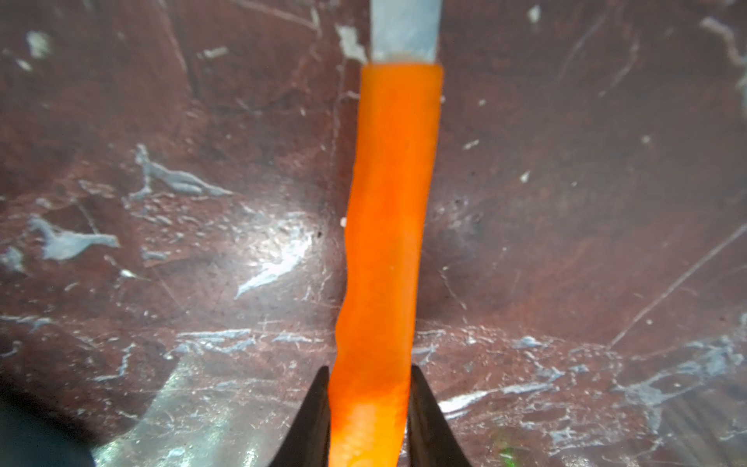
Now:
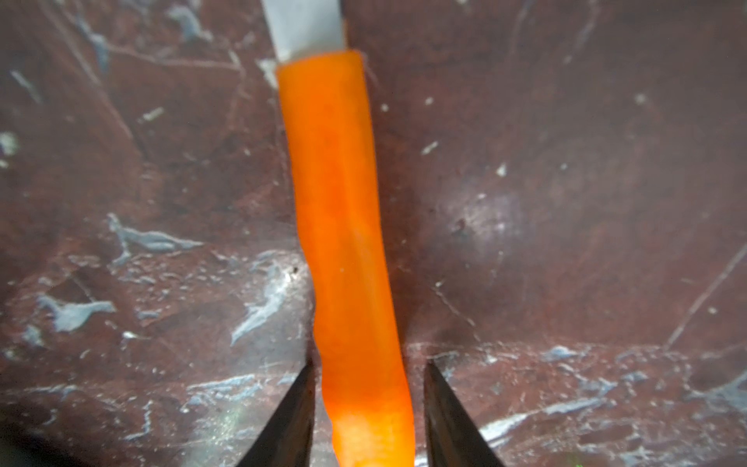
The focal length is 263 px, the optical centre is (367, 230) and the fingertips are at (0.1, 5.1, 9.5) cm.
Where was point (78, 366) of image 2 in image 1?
[59, 299]
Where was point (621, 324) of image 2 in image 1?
[581, 324]
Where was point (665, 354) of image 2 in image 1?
[606, 353]
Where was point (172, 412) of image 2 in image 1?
[154, 357]
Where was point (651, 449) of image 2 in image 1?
[574, 430]
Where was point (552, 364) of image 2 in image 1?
[519, 351]
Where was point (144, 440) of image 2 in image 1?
[116, 383]
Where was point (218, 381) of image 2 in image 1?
[212, 332]
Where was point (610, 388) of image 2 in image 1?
[558, 376]
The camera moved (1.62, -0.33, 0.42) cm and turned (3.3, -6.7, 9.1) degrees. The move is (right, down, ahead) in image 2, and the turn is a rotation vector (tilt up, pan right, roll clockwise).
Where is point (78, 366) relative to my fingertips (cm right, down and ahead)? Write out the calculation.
In image 1: (59, 299)
Lens distortion: small
Corrected for the turn = (59, 299) rotated by (-3.3, 6.7, -9.1) degrees = (132, 348)
Parallax in x = 132 - 78 = 54 px
Pixels from centre = 132 - 367 = -235 px
Depth = (focal length * move right - pixels from centre * move ahead) / parallax = (263 * 1.62 - (-235) * 0.42) / 54 = (426.06 - (-98.7)) / 54 = 524.76 / 54 = 9.7 cm
Right of the camera: about -10.7 cm
Down from the camera: about 4.8 cm
Offset = (right, down, depth) - fingertips = (-10.7, 4.8, 9.7) - (0.1, 5.1, 9.5) = (-10.8, -0.3, 0.2) cm
Between the fingers? no
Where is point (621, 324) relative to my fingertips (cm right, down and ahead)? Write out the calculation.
In image 1: (581, 324)
Lens distortion: small
Corrected for the turn = (581, 324) rotated by (-3.3, 6.7, -9.1) degrees = (659, 311)
Parallax in x = 659 - 621 = 38 px
Pixels from centre = 659 - 367 = 292 px
Depth = (focal length * move right - pixels from centre * move ahead) / parallax = (263 * 1.62 - 292 * 0.42) / 38 = (426.06 - 122.64) / 38 = 303.42 / 38 = 8.0 cm
Right of the camera = (x - centre x) * depth / focal length = (621 - 367) * 8.0 / 263 = 7.7 cm
Down from the camera = (y - centre y) * depth / focal length = (324 - 230) * 8.0 / 263 = 2.9 cm
Offset = (right, down, depth) - fingertips = (7.7, 2.9, 8.0) - (0.1, 5.1, 9.5) = (7.6, -2.2, -1.5) cm
Between the fingers? no
